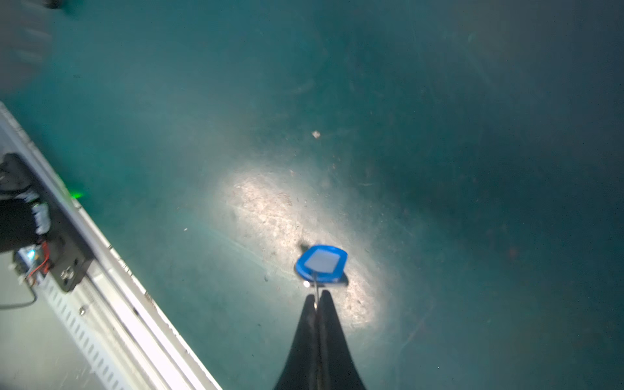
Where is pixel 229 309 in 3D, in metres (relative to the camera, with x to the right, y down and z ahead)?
(-0.087, 0.127, 0.224)

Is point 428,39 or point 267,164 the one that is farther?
point 267,164

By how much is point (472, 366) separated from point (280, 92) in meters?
0.257

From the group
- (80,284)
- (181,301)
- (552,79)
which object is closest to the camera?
(552,79)

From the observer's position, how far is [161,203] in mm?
243

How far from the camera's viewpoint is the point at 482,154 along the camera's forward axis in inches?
6.20

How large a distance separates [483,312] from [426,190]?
0.304ft

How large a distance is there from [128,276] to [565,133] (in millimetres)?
431

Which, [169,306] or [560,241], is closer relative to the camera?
[560,241]

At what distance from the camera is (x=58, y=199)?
0.292 metres

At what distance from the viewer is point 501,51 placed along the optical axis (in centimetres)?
15.2

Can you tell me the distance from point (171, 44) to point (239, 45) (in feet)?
0.272

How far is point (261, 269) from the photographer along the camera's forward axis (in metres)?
0.212

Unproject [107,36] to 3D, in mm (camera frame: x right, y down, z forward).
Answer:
(-241, -153, 254)

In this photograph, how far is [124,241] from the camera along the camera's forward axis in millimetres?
262

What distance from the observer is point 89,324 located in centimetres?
28.3

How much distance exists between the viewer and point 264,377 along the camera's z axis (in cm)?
21.7
